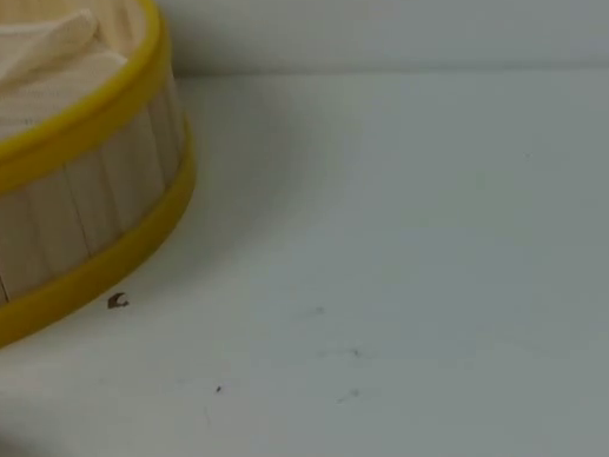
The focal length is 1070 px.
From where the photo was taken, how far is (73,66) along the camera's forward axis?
0.541 metres

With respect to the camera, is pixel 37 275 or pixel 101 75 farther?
pixel 101 75

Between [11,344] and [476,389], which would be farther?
[11,344]

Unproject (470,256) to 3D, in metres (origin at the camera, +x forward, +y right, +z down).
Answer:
(0.429, 0.067, 0.011)

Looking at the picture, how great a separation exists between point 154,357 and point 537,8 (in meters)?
0.278

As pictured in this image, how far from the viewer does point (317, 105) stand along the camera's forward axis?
55.9cm

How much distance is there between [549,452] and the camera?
33.3cm

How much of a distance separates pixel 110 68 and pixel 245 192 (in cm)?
9.4

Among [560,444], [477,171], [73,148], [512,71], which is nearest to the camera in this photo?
[560,444]

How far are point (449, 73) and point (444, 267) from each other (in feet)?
0.583

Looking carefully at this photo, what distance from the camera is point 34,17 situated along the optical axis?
0.566 m

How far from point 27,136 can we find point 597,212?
227 millimetres

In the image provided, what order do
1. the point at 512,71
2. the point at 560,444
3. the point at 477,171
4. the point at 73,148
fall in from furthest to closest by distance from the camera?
the point at 512,71, the point at 477,171, the point at 73,148, the point at 560,444

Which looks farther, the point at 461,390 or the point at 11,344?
the point at 11,344

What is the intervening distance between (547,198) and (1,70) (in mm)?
266

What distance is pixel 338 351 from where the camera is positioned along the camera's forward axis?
390 mm

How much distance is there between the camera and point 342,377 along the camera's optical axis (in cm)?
37.7

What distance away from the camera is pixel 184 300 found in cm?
42.9

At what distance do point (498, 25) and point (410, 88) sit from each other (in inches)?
2.24

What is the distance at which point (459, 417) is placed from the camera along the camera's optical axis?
35.3cm

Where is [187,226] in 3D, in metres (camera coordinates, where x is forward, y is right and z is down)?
(0.475, -0.050, -0.001)

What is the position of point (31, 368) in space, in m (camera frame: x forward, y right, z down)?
(0.406, -0.098, 0.051)

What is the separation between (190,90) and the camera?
58.9 centimetres
